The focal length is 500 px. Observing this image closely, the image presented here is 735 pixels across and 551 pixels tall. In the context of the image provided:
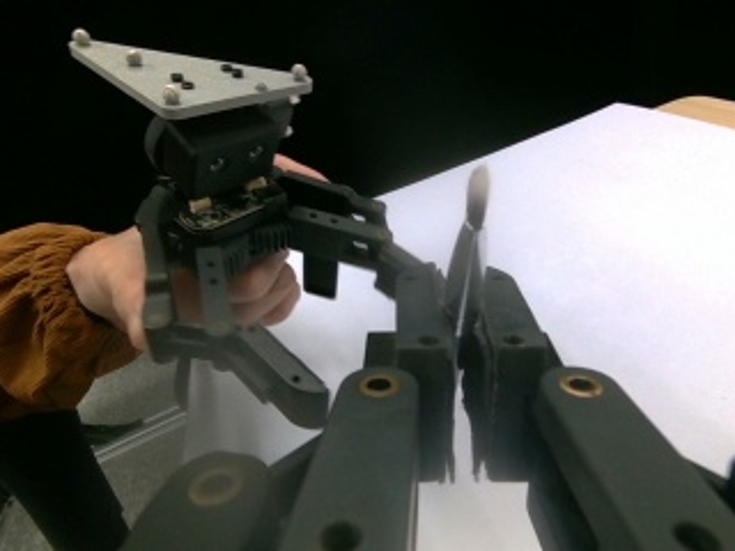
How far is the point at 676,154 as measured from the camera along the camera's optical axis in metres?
0.412

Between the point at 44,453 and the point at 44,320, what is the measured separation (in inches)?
8.36

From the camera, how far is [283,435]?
29.1 centimetres

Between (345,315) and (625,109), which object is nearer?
(345,315)

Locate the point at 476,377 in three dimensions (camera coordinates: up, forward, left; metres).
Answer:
(-0.017, 0.083, -0.018)

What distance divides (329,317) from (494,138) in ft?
2.154

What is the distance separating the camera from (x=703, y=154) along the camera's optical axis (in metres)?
0.398

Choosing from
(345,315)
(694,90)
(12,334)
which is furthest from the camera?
(694,90)

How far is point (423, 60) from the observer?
2.679 ft

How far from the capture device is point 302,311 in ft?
1.289

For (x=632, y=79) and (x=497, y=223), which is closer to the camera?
(x=497, y=223)

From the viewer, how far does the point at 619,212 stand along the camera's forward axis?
37.0 cm

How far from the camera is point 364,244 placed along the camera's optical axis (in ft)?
0.748

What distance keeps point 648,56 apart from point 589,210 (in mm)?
741

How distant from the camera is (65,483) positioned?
17.28 inches

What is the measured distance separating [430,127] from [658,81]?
1.609 ft

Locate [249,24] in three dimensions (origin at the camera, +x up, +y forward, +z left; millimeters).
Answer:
(369, 744, 172)

